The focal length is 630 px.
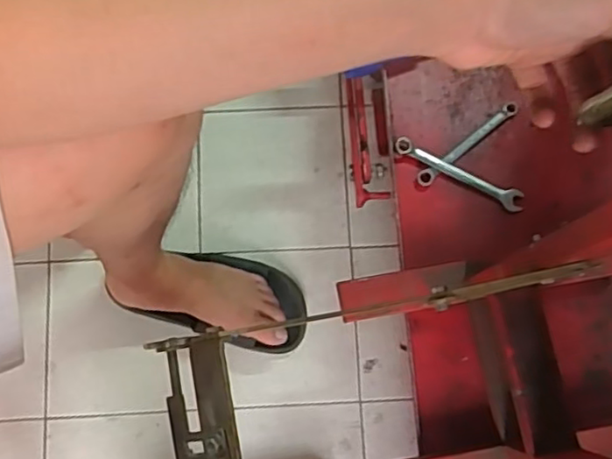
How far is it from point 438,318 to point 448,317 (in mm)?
11

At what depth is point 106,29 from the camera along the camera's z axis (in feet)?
0.864

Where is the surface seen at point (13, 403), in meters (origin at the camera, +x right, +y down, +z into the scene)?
(-0.368, 0.219, 0.792)

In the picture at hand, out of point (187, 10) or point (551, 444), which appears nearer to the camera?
point (187, 10)

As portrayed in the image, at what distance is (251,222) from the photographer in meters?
0.844

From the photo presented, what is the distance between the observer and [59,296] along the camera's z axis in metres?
0.820

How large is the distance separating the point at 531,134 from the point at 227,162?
15.60 inches

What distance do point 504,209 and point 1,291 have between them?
48.5 centimetres

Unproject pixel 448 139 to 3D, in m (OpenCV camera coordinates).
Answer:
(0.154, -0.097, 0.678)

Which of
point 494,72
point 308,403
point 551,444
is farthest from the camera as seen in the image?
point 308,403

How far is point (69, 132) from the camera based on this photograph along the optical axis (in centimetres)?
29.2

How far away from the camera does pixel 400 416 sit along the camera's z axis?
0.788 meters

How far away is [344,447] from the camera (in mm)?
784

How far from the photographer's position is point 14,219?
0.336 meters

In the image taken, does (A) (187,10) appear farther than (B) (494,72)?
No

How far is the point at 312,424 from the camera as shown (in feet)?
2.606

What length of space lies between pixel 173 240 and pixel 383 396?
0.337 m

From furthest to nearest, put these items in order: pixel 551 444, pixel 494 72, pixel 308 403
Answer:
1. pixel 308 403
2. pixel 494 72
3. pixel 551 444

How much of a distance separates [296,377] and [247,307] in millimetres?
122

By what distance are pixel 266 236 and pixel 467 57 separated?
55.9cm

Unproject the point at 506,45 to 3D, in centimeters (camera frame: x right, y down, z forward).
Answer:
(9.3, -8.5, 29.0)

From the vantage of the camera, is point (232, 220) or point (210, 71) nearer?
point (210, 71)

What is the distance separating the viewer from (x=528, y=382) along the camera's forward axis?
0.523 m
